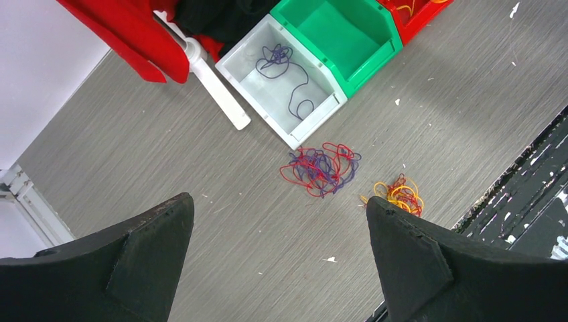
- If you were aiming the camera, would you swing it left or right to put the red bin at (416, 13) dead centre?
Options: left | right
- right
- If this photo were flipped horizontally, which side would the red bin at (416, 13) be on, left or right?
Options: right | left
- left
